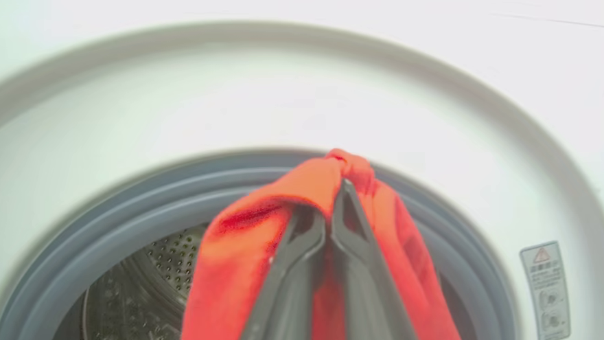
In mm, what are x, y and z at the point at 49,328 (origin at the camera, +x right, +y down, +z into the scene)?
(-142, 90, 197)

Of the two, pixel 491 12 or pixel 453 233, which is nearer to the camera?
pixel 491 12

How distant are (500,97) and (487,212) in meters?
0.071

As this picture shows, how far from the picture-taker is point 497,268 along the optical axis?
20.7 centimetres

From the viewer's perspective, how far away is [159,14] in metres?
0.152

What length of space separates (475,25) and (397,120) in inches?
2.35

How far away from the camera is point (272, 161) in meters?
0.183

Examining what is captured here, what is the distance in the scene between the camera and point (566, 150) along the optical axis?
0.562 ft

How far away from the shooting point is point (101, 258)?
0.617 ft

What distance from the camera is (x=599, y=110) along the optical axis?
167 millimetres

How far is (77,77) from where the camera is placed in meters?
0.165

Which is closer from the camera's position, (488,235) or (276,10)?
(276,10)

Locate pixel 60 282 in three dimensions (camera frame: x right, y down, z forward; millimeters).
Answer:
(-130, 61, 190)

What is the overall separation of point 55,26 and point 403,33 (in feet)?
0.504

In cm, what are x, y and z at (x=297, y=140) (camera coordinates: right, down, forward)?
(-0.2, -1.5, 18.1)

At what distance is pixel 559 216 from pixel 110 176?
0.863 feet

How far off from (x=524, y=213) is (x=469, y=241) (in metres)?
0.039

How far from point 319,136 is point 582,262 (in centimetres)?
19.7

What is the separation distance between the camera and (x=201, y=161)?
0.597 ft

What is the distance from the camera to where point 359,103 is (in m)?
0.176
